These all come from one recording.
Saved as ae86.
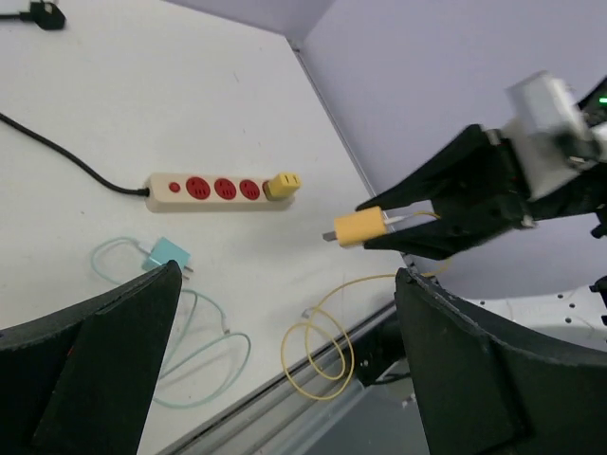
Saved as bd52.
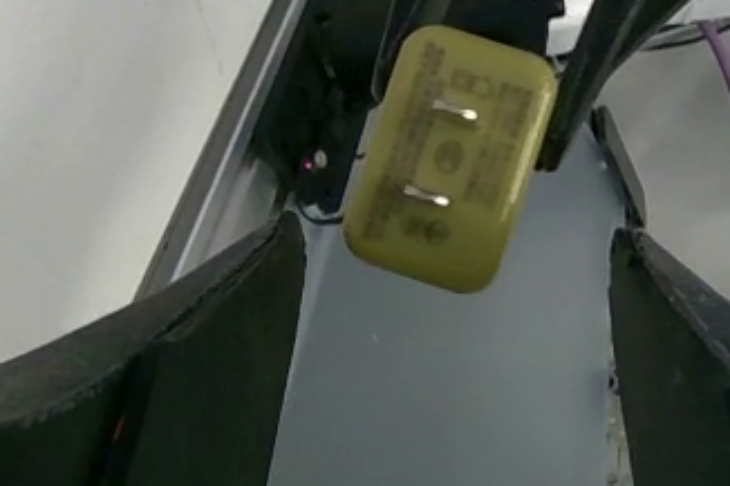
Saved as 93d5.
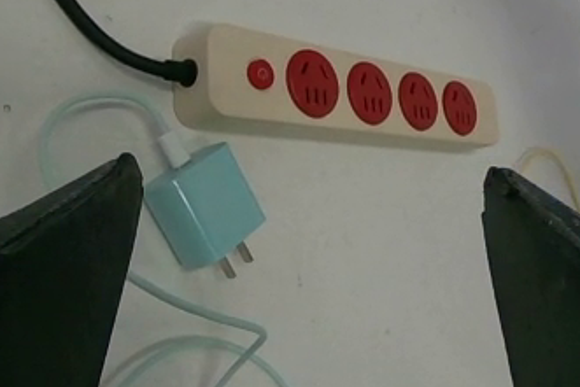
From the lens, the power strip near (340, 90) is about 0.377 metres away.
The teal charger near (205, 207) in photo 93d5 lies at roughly 0.302 metres from the camera.
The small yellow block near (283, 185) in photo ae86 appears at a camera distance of 0.570 metres.
